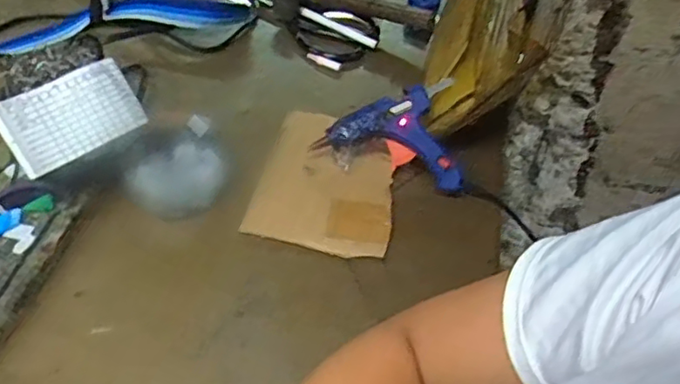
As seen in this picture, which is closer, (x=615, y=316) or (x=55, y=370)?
(x=615, y=316)

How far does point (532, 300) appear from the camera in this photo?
30.2 centimetres

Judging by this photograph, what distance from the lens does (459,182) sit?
1.925 feet

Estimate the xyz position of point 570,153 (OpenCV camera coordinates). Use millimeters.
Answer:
(216, -36, 598)

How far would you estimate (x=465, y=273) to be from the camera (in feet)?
1.870

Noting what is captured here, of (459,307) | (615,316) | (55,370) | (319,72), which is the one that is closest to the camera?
(615,316)

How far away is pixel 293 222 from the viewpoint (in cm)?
56.4

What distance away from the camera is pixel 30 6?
2.602ft

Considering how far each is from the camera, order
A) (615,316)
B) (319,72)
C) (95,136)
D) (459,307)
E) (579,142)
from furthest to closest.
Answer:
(319,72), (579,142), (95,136), (459,307), (615,316)

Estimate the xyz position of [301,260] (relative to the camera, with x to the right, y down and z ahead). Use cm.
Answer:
(-3.3, 5.8, 54.4)

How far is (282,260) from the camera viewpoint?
1.780ft

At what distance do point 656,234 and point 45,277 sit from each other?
0.438 metres

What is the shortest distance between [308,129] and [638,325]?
0.422 metres

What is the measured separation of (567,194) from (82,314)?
44.9cm

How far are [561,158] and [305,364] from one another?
31.9 centimetres

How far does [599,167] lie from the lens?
22.91 inches

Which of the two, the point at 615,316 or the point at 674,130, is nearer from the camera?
the point at 615,316

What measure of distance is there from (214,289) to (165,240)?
67mm

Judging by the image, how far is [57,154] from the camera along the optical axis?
1.612 ft

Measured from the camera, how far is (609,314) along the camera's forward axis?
0.266 m

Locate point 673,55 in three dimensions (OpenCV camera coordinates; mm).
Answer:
(253, -104, 485)

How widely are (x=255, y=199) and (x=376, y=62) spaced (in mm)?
256

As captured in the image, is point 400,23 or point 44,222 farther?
point 400,23
